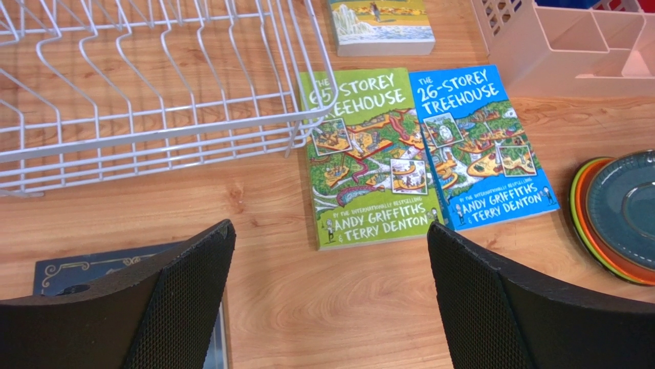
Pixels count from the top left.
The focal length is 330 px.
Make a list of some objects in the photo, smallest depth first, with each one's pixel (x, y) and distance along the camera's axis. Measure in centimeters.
blue book: [51, 276]; 27.1 cm
green book: [372, 182]; 34.3 cm
white wire dish rack: [92, 91]; 34.7 cm
orange plate: [613, 258]; 35.9 cm
dark teal plate: [620, 199]; 37.5 cm
blue book: [485, 165]; 37.7 cm
pink plastic basket: [607, 48]; 38.8 cm
yellow book: [376, 27]; 41.4 cm

